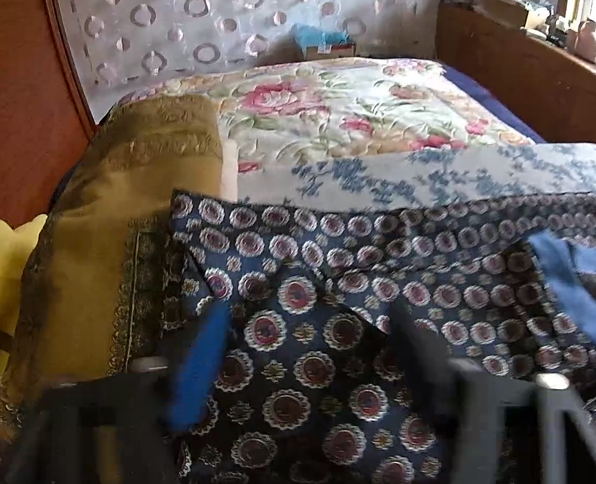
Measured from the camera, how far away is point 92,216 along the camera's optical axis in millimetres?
155

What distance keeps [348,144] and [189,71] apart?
137.7cm

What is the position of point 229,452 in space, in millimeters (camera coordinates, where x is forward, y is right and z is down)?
(93, -24, 74)

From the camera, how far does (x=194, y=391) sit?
77 mm

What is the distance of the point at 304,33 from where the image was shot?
152.7 centimetres

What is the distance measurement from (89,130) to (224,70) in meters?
1.040

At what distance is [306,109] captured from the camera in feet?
2.808

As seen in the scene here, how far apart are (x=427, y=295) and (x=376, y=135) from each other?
66.1 cm

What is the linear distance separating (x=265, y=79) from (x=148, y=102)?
908mm

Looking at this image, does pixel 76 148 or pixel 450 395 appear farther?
pixel 76 148

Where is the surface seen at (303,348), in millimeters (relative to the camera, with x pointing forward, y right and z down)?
(116, 2, 40)

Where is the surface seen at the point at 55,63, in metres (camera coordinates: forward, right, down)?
(0.622, -0.719, -0.508)

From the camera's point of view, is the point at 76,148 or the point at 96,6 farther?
the point at 96,6

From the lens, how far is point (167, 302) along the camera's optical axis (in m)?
0.123

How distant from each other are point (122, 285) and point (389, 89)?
1063 millimetres

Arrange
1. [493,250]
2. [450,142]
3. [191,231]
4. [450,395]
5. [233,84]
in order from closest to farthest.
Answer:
[450,395] < [191,231] < [493,250] < [450,142] < [233,84]

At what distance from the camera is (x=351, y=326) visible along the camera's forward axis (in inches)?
4.76

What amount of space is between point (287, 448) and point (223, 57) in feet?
6.274

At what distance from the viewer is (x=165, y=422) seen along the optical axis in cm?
6.2

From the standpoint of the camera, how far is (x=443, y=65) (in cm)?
119.1

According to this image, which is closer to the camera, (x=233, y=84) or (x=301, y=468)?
(x=301, y=468)

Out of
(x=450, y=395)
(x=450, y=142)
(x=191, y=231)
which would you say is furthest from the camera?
(x=450, y=142)

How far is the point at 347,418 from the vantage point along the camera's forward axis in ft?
0.324
